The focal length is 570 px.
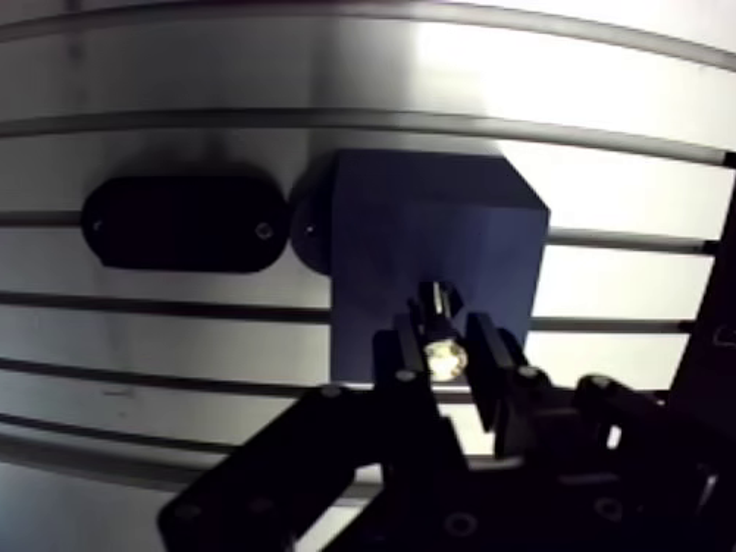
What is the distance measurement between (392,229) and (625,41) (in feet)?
0.493

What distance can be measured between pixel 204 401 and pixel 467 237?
0.643 ft

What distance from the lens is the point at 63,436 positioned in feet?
1.091

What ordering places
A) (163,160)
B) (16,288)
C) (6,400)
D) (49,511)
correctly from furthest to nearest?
1. (49,511)
2. (6,400)
3. (16,288)
4. (163,160)

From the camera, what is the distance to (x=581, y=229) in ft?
0.881

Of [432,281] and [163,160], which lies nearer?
[432,281]

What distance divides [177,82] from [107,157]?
0.170ft

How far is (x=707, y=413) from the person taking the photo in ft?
5.259

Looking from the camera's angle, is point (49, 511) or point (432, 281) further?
point (49, 511)

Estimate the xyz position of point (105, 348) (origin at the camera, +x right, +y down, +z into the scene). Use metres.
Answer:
(-0.150, 0.042, 0.296)

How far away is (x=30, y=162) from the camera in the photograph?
0.801 feet

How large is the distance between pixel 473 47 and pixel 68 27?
0.186 m

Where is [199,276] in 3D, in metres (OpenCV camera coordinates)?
(-0.084, 0.000, 0.274)

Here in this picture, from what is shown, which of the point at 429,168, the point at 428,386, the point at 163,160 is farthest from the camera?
the point at 163,160

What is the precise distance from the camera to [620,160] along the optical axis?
24.6 centimetres

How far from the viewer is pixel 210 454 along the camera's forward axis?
333mm

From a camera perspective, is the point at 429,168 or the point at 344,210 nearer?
the point at 344,210

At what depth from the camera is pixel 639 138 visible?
0.247m

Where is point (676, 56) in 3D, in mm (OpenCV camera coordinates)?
(148, -104, 225)

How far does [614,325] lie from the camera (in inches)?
11.53

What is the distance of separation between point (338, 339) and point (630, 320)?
18.3cm

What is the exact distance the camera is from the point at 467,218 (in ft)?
0.613

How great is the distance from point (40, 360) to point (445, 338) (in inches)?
10.16
